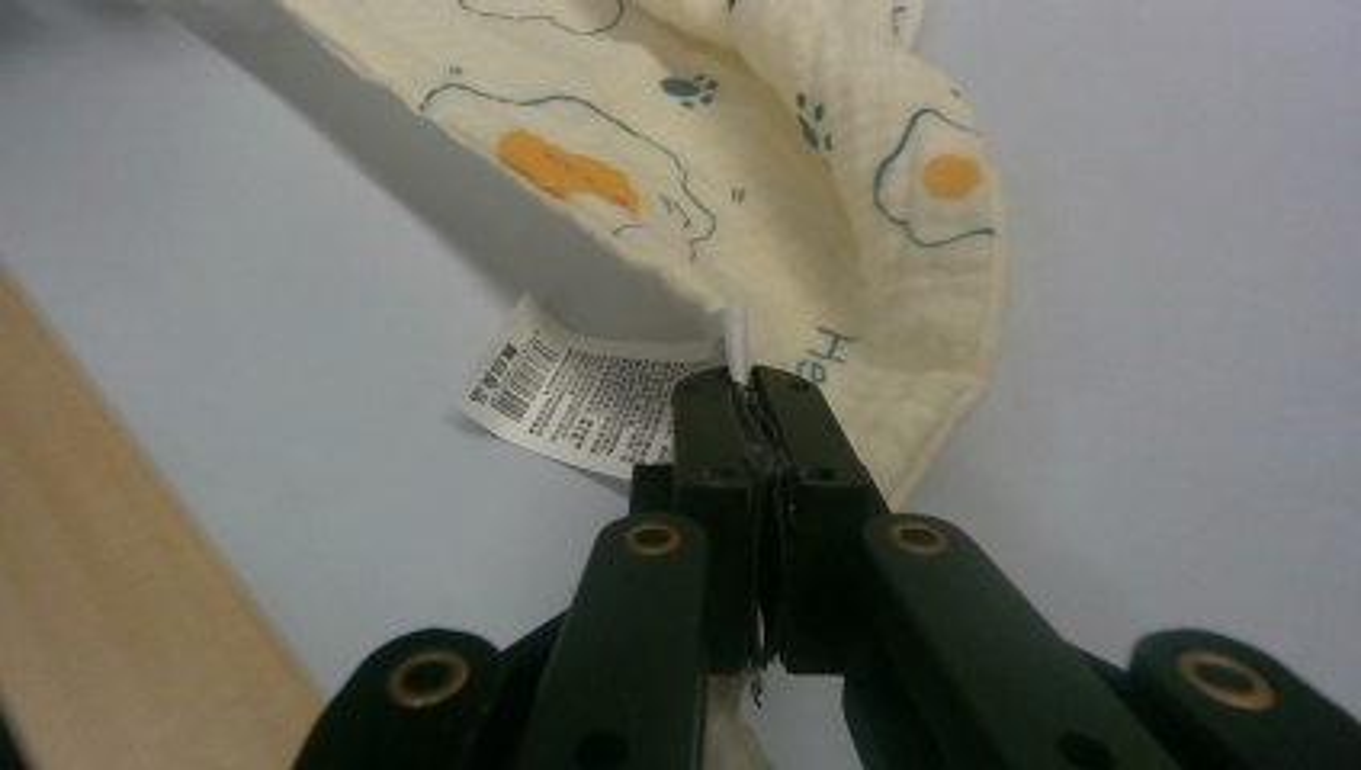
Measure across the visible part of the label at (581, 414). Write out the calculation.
Real span: about 2.8 cm
Edges: (568, 462), (601, 342)
Span in the image = sqrt((601 - 568)^2 + (462 - 342)^2) = 124 px
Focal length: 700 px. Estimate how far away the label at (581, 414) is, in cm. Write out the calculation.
Distance = focal length * real span / span in the image = 700 * 2.8 / 124 = 15.8 cm
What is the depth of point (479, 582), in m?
0.137
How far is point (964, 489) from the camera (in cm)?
13.3
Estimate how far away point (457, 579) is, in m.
0.137
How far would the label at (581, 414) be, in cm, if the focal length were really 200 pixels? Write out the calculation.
Distance = focal length * real span / span in the image = 200 * 2.8 / 124 = 4.5 cm
